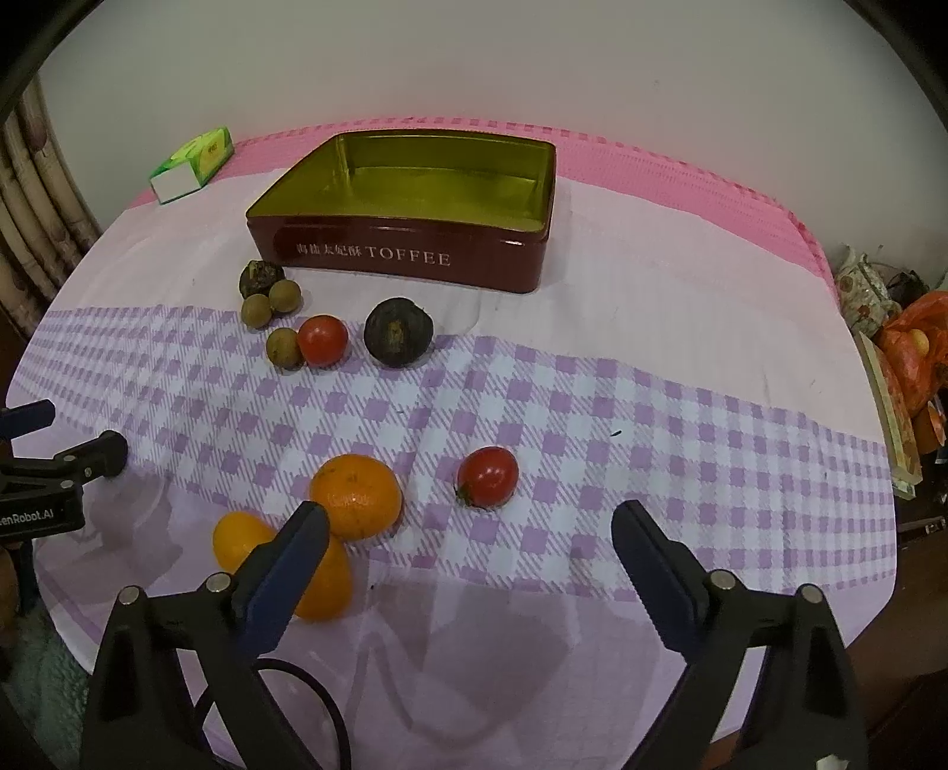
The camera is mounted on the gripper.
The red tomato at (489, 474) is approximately 0.027 m in width.
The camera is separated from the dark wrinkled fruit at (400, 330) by 0.188 m.
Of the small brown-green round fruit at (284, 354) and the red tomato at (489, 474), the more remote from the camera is the small brown-green round fruit.
